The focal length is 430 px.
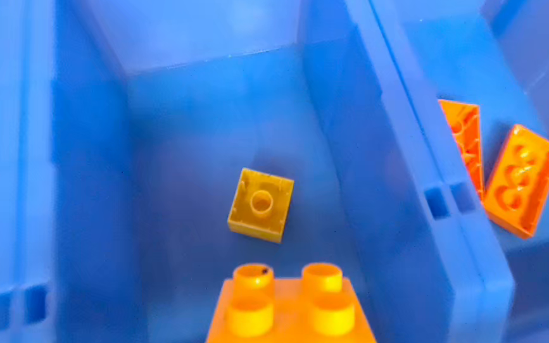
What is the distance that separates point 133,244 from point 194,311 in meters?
0.049

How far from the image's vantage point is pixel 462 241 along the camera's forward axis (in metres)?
0.153

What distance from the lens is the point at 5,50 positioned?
183 mm

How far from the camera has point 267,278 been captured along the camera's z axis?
0.312 feet

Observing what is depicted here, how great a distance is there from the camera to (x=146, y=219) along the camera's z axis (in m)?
0.268

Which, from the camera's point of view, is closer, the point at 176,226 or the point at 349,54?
the point at 349,54

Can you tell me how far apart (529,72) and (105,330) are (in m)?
0.300

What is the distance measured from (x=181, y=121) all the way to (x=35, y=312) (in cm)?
16.2

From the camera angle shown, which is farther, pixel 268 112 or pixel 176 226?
pixel 268 112

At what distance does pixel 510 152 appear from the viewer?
0.896 feet

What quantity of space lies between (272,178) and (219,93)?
8.1 centimetres

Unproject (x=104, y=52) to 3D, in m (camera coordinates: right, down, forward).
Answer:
(-0.103, -0.068, 0.258)

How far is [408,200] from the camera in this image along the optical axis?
169mm

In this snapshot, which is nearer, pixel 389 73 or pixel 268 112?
pixel 389 73

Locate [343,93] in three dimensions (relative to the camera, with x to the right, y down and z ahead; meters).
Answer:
(0.037, -0.040, 0.227)

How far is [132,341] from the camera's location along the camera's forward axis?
217mm

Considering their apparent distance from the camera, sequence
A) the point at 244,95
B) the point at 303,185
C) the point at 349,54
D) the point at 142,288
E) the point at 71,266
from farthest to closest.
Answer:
the point at 244,95
the point at 303,185
the point at 142,288
the point at 349,54
the point at 71,266

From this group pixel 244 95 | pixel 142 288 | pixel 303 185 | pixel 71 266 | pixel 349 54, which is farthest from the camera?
pixel 244 95

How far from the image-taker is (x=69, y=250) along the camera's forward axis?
167 mm

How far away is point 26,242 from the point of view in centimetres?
15.5

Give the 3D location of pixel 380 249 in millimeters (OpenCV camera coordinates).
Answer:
(54, 35, 216)

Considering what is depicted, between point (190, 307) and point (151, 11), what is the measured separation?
0.165 metres

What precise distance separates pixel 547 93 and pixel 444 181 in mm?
179
